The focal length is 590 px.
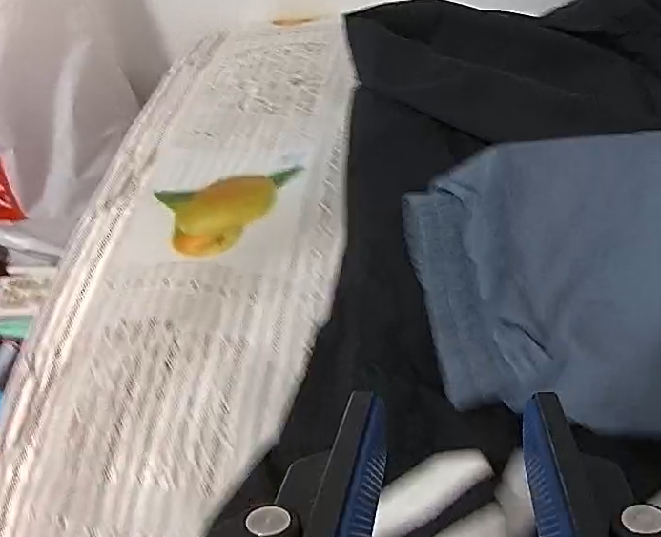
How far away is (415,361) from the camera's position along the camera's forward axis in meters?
0.204

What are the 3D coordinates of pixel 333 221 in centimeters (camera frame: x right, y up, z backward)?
(0.1, 2.2, -27.6)

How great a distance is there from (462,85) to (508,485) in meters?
0.202

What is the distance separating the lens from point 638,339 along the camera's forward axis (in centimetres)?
19.4

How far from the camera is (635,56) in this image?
33.8 centimetres

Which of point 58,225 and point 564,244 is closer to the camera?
point 564,244

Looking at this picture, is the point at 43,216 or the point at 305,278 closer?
the point at 305,278

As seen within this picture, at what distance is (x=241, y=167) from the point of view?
1.022 feet

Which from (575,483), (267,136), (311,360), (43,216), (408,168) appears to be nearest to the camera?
(575,483)

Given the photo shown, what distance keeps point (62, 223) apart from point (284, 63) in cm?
22.8

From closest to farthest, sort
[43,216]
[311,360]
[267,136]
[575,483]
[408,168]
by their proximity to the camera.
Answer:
[575,483] → [311,360] → [408,168] → [267,136] → [43,216]

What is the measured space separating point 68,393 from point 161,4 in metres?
0.340

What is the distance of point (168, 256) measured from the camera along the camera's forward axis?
0.276m

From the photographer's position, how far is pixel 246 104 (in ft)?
1.150

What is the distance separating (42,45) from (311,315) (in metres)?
0.311

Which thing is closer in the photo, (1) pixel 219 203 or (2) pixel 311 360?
(2) pixel 311 360

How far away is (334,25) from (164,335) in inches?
10.71

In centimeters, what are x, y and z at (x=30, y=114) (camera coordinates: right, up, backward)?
(-23.6, 11.3, -39.7)

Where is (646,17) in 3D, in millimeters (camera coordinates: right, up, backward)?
(211, 176, -332)

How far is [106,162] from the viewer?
448 mm

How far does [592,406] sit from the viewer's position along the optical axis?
0.183m

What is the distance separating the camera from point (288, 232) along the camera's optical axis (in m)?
0.276

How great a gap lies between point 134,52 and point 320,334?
371mm
